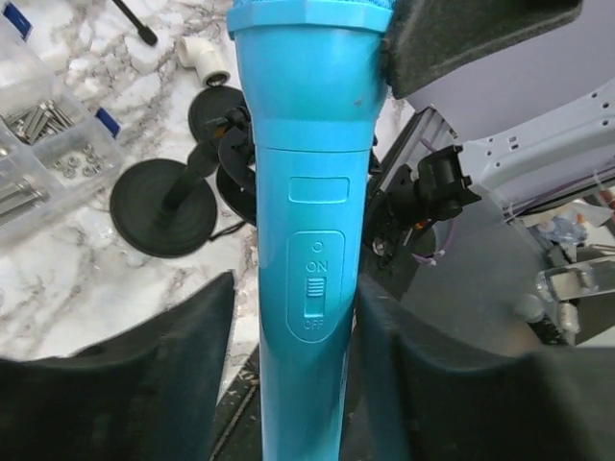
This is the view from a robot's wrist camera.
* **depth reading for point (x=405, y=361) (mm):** 70
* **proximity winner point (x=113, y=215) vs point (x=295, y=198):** point (x=295, y=198)
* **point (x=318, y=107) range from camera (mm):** 92
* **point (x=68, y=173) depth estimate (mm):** 353
